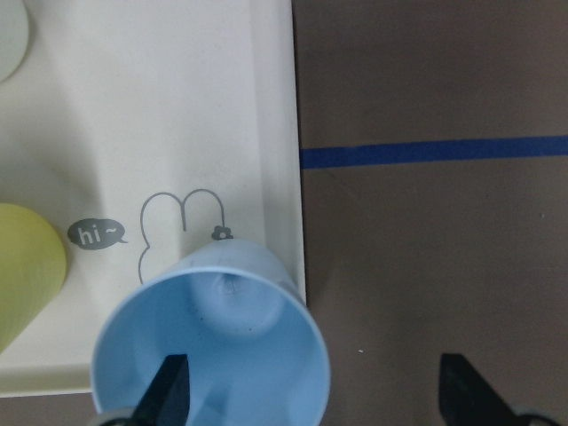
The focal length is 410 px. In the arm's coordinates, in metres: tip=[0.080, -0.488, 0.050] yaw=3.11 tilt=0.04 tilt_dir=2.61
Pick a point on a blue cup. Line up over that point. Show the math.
Blue cup: at (227, 308)
Where the gripper would land: (318, 362)
Gap right in the image: about -0.041 m
Gap up in the image: about 0.003 m
Image right, in the arm's axes = (cos(yaw), sin(yaw)) = (cos(3.11), sin(3.11)) = (-1.000, 0.032)
Image up, in the arm's axes = (-sin(yaw), cos(yaw)) = (-0.032, -1.000)
Move = gap right * image right + gap up * image up = -0.041 * (-1.000, 0.032) + 0.003 * (-0.032, -1.000) = (0.041, -0.004) m
New position = tip + move = (0.080, -0.488) + (0.041, -0.004) = (0.121, -0.492) m
Length of the move = sqrt(0.041^2 + (-0.004)^2) = 0.041 m
Already lined up (within 0.02 m)? 0.041 >= 0.02, so no
